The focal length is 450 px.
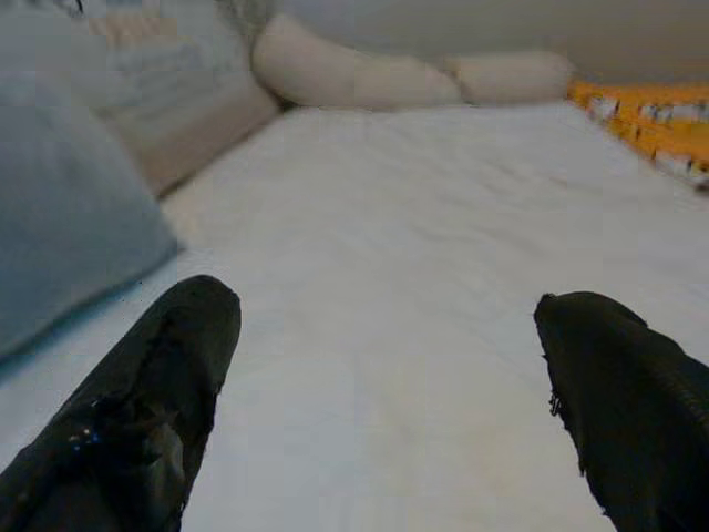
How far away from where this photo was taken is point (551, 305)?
97 millimetres

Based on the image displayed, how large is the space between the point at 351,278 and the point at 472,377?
0.548 ft

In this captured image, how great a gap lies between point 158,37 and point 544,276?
68.2cm

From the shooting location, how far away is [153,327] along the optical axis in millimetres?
73

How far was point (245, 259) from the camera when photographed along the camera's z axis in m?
0.499

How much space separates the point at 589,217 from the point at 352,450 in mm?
422

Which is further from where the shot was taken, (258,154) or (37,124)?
(258,154)

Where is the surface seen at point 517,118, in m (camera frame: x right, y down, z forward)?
(0.334, -0.296, 0.920)

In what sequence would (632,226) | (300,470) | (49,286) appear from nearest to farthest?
1. (300,470)
2. (49,286)
3. (632,226)

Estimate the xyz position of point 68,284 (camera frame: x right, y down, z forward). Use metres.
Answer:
(-0.242, 0.019, 0.377)

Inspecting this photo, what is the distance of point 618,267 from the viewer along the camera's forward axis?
0.452m

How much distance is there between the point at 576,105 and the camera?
978 millimetres

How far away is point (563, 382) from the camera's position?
0.090 m

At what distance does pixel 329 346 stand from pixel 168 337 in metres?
0.308

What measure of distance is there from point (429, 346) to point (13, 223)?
0.334 meters

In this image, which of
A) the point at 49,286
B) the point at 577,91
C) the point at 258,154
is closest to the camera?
the point at 49,286

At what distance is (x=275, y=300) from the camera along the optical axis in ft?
1.417

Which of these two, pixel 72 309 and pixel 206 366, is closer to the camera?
pixel 206 366

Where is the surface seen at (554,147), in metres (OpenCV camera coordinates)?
(0.347, -0.199, 0.780)

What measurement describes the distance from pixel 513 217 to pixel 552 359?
1.613 feet

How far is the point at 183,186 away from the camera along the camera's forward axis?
702 mm

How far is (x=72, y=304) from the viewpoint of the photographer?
386 mm

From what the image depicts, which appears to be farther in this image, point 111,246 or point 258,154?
point 258,154
